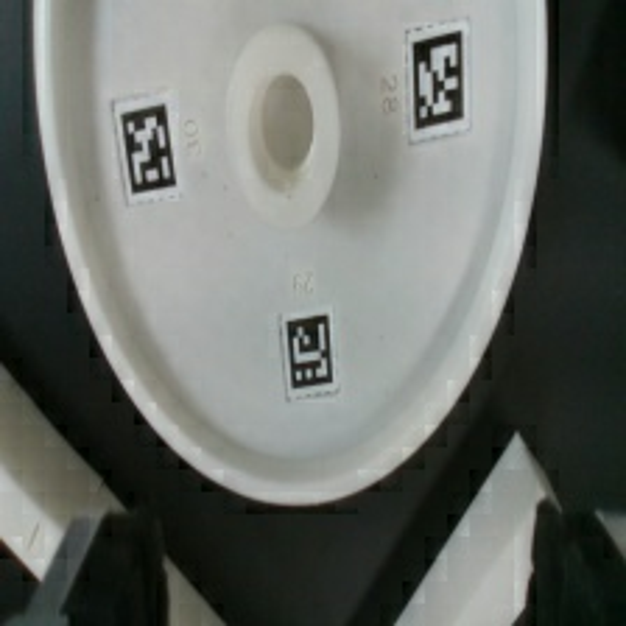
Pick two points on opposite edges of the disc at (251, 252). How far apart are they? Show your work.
Actual size ~ 19.5 cm
Edge pixels: (68, 252), (518, 252)
Size in the image = 518 - 68 = 450 px
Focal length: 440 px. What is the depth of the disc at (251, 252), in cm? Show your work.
Distance from the camera = focal length * actual size / size in the image = 440 * 19.5 / 450 = 19.1 cm
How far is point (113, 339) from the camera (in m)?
0.205
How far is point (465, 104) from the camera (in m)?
0.187
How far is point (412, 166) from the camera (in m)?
0.193
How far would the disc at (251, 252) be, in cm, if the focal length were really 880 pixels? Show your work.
Distance from the camera = focal length * actual size / size in the image = 880 * 19.5 / 450 = 38.1 cm
